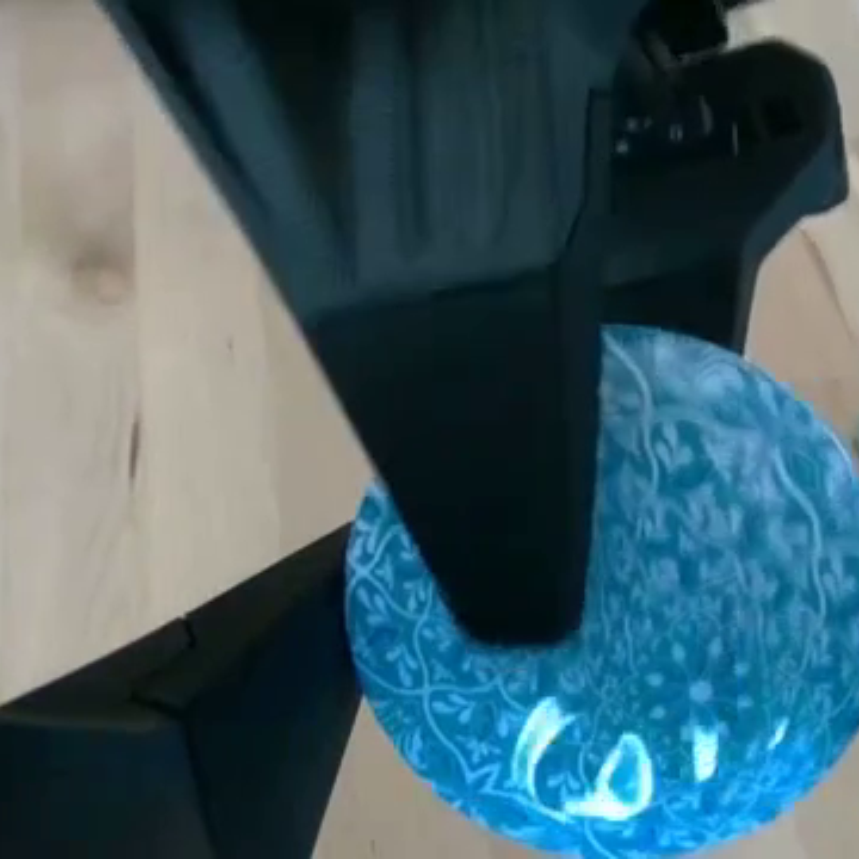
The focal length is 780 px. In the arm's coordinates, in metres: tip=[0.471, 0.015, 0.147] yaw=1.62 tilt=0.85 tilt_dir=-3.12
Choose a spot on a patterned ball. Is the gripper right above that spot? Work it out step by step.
Patterned ball: pixel (645, 595)
Going straight down, the gripper lands at: (617, 556)
Error right in the picture ≈ -0.001 m
Error up in the picture ≈ -0.011 m
Picture right, in the arm's axes = (cos(yaw), sin(yaw)) = (cos(1.62), sin(1.62)) = (-0.049, 0.999)
Picture up, in the arm's axes = (-sin(yaw), cos(yaw)) = (-0.999, -0.049)
Move = error right · picture right + error up · picture up = -0.001 · (-0.049, 0.999) + (-0.011) · (-0.999, -0.049) = (0.011, 0.000) m
Target = tip + move = (0.471, 0.015) + (0.011, 0.000) = (0.482, 0.015) m
Distance to move = √(0.011² + 0.000²) = 0.011 m
Lined up (within 0.02 m)? 0.011 < 0.02, so yes
